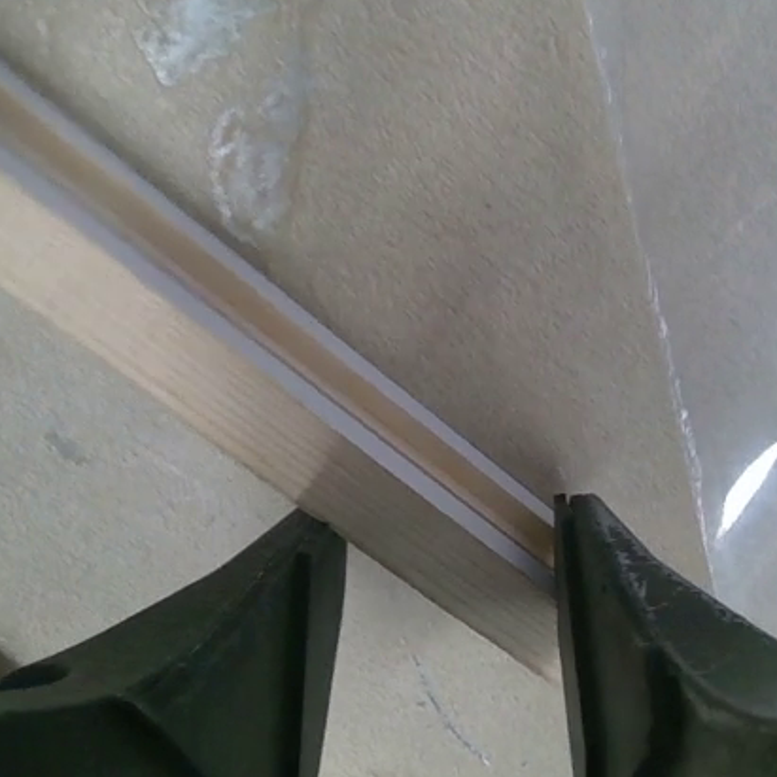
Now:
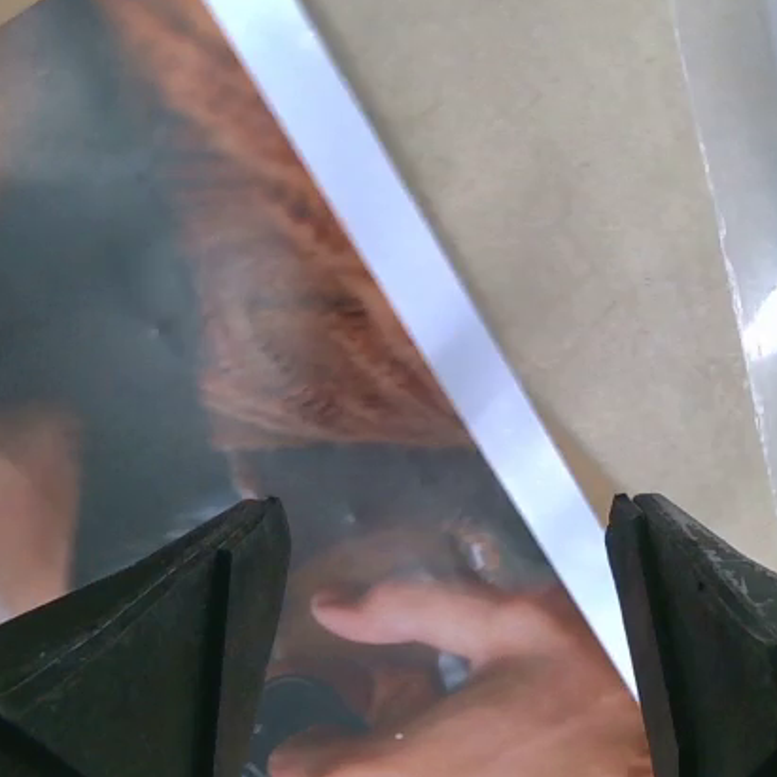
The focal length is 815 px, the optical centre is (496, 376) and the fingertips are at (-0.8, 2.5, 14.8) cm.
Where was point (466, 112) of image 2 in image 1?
[13, 589]
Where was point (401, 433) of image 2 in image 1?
out of view
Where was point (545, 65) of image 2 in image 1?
[88, 536]
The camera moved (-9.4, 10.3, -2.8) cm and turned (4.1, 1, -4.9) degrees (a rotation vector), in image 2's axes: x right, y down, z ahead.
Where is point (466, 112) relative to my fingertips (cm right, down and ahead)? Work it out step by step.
Same point in image 1: (13, 589)
Lens distortion: small
Without the rotation = (13, 589) rotated by (-4.1, -1, 4.9) degrees = (-36, 611)
Disparity in x = -36 - 466 = -502 px
Pixels from centre = -36 - 496 = -532 px
Depth = (focal length × move right - pixels from centre × move ahead) / disparity = (815 × (-9.4) - (-532) × (-2.8)) / (-502) = (-7661 - 1489.6) / (-502) = -9150.6 / (-502) = 18.2 cm
Right of the camera = (x - centre x) × depth / focal length = (466 - 496) × 18.2 / 815 = -0.7 cm
Down from the camera = (y - centre y) × depth / focal length = (112 - 376) × 18.2 / 815 = -5.9 cm
Offset = (right, down, depth) - fingertips = (-0.7, -5.9, 18.2) - (-0.8, 2.5, 14.8) = (0.1, -8.4, 3.4) cm
Would closing now pinch that exact spot? no
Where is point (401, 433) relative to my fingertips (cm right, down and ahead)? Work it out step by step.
Same point in image 1: out of view, so can't triangulate
Depth by eye ≈ 20.2 cm
Right of the camera = (x - centre x) × depth / focal length = (401 - 496) × 20.2 / 815 = -2.4 cm
Down from the camera = (y - centre y) × depth / focal length = (433 - 376) × 20.2 / 815 = 1.4 cm
Offset = (right, down, depth) - fingertips = (-2.4, 1.4, 20.2) - (-0.8, 2.5, 14.8) = (-1.6, -1.1, 5.4) cm
Would closing now pinch that exact spot? no
